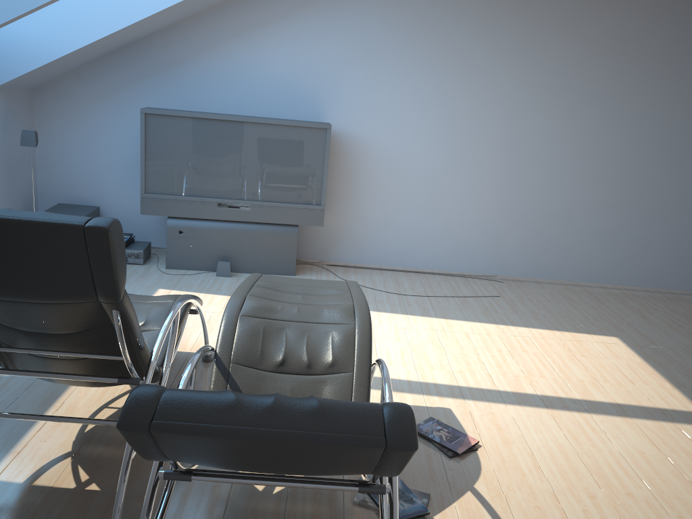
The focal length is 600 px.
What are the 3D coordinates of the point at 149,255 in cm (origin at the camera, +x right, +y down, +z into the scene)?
(-193, -4, 589)

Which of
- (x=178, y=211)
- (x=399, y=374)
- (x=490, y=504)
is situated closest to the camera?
(x=490, y=504)

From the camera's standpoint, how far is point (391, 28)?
18.4 feet

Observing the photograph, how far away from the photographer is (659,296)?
622 centimetres

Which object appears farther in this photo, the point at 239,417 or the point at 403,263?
the point at 403,263

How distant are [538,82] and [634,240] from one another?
76.1 inches

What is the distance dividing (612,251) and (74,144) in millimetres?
5539

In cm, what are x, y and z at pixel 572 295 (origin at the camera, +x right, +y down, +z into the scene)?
(226, 36, 596)

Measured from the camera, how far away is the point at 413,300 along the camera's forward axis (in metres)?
5.38

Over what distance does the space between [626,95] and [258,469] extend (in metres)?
5.55

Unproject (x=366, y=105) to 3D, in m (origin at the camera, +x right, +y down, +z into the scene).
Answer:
(0.20, -1.50, 5.80)

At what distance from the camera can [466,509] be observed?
2.66 m

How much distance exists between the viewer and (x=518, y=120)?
586cm

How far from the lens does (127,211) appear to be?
604cm

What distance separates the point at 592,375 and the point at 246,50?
412 cm

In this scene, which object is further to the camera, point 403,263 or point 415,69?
point 403,263

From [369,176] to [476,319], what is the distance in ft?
6.11

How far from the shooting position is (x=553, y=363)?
4.30 m

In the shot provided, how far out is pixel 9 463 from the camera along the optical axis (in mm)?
2679

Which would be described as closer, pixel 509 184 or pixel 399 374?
pixel 399 374

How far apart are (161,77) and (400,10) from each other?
234cm

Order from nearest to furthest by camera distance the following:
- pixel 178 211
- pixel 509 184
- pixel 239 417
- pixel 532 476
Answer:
pixel 239 417 < pixel 532 476 < pixel 178 211 < pixel 509 184

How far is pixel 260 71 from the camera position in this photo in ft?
18.7
